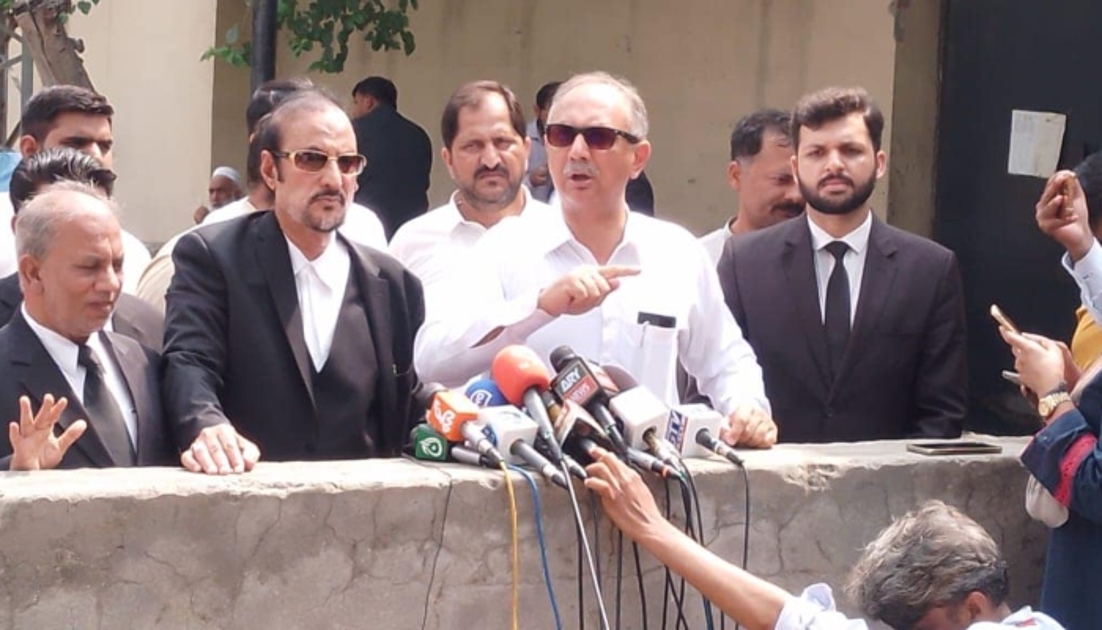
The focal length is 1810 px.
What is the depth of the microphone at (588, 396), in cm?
394.1
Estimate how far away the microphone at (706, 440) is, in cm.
413.3
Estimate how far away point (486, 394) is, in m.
4.074
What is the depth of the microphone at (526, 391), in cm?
397.3
